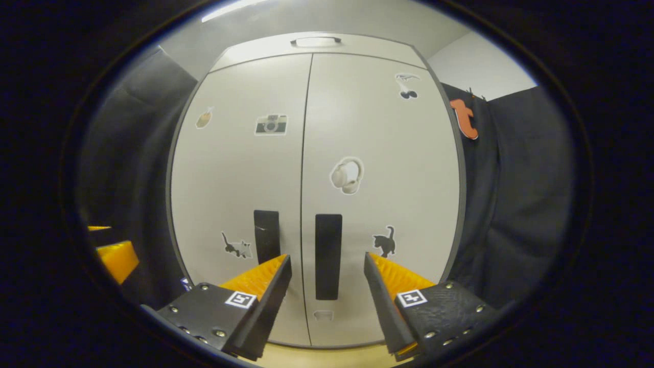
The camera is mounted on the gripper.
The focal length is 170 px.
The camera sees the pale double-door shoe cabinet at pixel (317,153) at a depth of 7.7 inches.
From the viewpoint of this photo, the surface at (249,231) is 7.4 inches away.
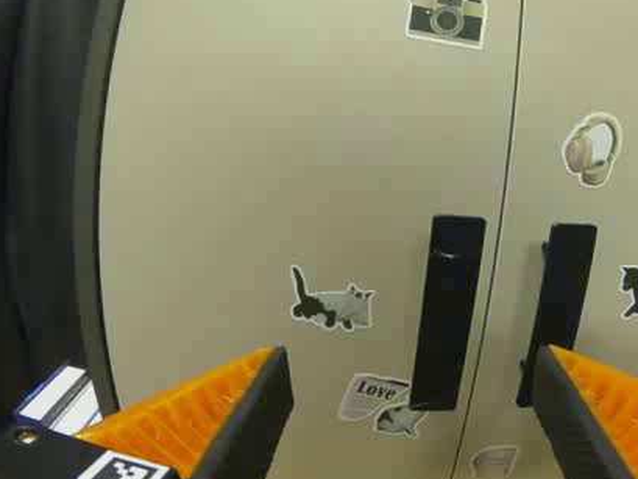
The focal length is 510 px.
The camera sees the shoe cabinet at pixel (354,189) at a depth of 11.5 inches.
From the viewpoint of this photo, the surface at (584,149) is 10.8 inches away.
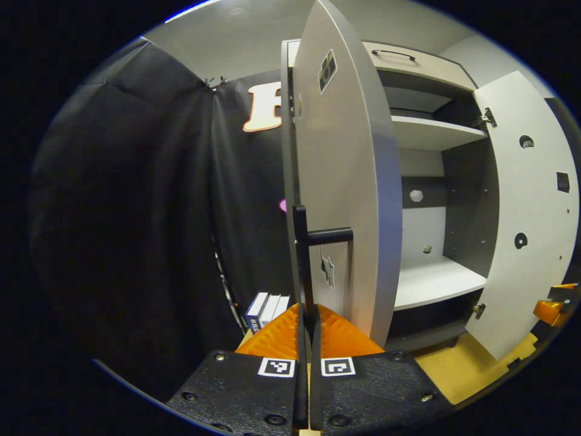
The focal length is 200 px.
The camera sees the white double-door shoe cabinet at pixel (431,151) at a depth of 19.7 inches.
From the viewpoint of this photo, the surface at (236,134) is 29.9 inches away.
